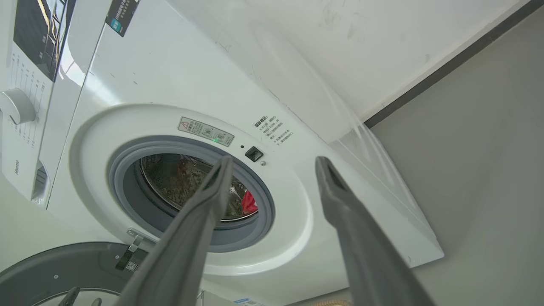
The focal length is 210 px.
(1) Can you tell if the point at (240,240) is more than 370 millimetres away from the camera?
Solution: Yes
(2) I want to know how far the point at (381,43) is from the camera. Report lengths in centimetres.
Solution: 72.2 centimetres
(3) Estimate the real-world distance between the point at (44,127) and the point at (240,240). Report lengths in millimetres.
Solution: 425 millimetres
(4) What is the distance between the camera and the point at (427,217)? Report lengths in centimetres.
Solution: 52.4 centimetres
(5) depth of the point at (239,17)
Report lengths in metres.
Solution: 0.383 metres
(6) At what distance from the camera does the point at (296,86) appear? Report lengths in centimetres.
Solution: 37.2 centimetres
